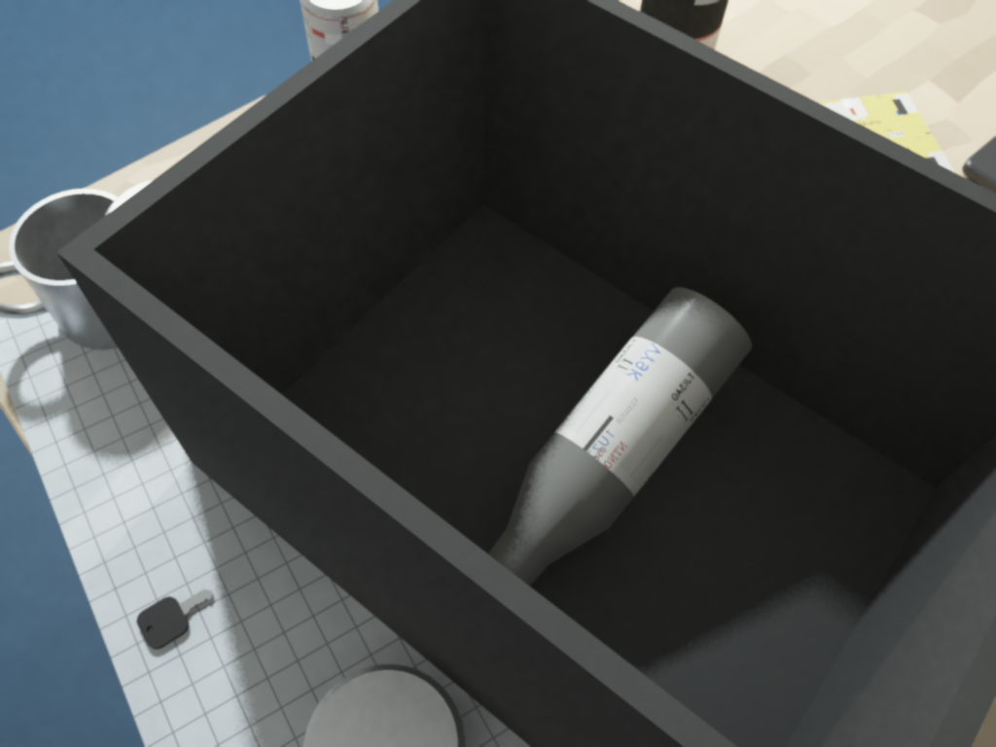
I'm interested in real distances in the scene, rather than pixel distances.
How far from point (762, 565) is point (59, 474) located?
0.449m

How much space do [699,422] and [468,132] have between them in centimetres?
25.2

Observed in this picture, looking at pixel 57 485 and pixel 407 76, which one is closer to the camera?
pixel 407 76

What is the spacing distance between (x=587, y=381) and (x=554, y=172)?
0.474 ft

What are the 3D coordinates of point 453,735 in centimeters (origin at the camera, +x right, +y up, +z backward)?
(-2.3, -19.0, -47.0)

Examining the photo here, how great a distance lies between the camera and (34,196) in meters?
1.543

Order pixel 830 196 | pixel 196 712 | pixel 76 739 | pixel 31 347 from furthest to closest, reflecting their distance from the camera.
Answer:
pixel 76 739, pixel 31 347, pixel 196 712, pixel 830 196

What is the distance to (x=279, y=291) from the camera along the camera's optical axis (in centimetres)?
53.2

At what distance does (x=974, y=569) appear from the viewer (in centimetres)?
38.3

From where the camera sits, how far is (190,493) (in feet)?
1.873

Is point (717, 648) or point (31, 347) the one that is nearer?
point (717, 648)

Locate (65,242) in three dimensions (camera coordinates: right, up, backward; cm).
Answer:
(-30.0, 9.1, -62.2)

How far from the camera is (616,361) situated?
1.755ft

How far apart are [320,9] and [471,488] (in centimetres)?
34.1

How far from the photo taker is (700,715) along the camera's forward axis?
1.668 feet

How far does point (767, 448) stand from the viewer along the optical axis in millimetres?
595

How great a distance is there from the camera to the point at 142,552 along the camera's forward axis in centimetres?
55.1
